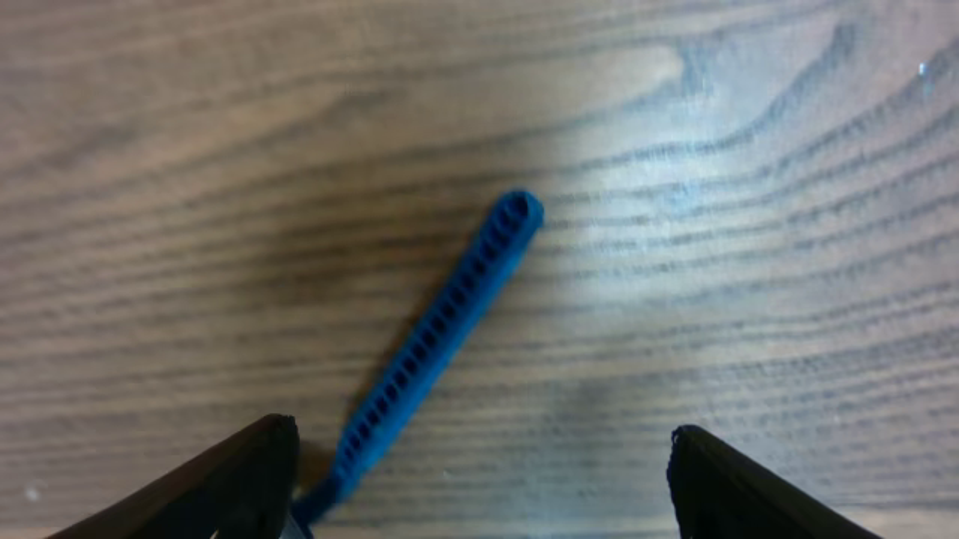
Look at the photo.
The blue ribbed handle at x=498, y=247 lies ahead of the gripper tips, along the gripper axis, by 0.04 m.
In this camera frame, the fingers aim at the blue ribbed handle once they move up.
